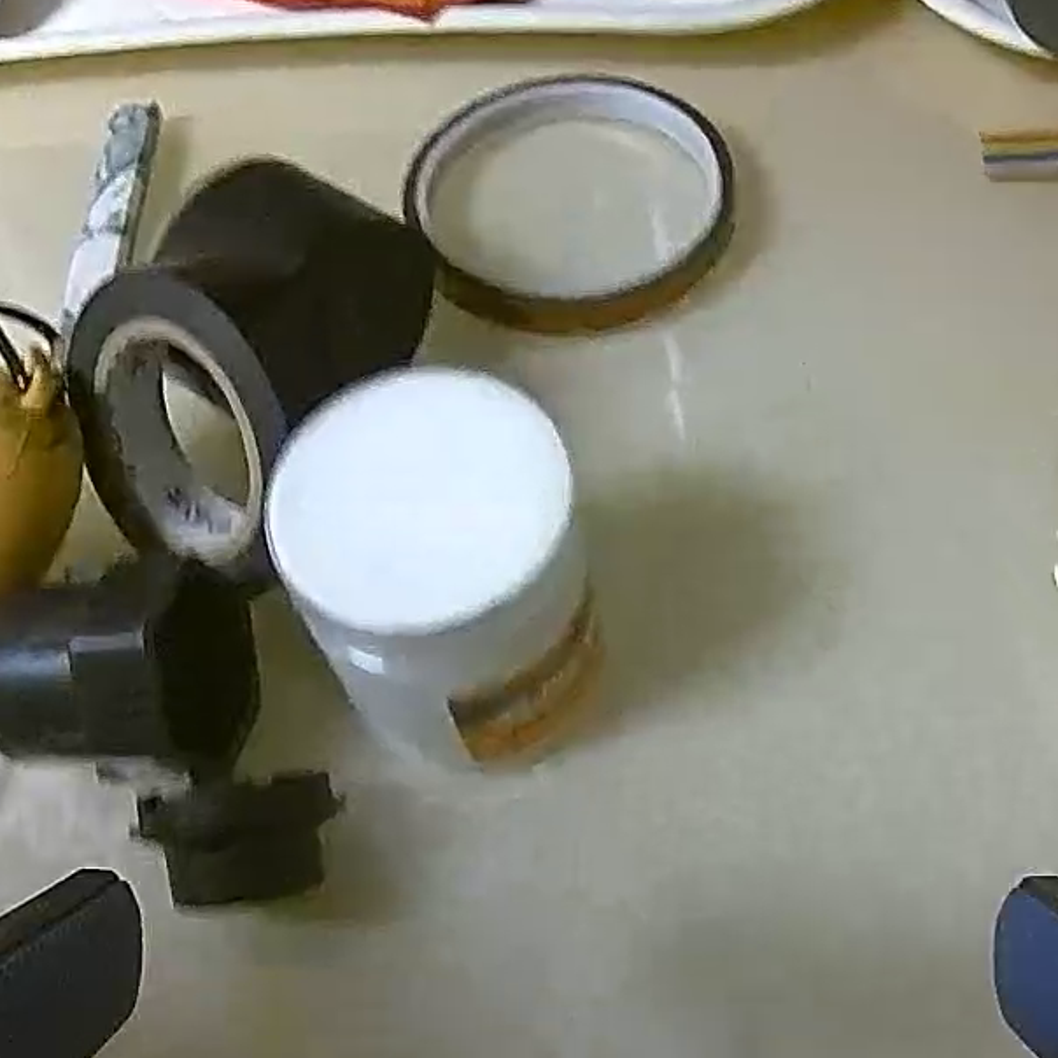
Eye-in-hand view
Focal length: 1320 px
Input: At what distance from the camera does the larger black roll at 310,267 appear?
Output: 0.256 m
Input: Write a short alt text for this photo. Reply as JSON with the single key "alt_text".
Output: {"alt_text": "A cluttered pale tabletop seen from above, with several objects between two dark gripper tips"}
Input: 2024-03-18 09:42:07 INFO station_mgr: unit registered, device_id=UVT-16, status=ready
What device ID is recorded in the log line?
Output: UVT-16
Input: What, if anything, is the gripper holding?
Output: Nothing
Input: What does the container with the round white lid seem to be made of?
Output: Plastic
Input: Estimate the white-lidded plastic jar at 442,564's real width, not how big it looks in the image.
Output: 0.051 m
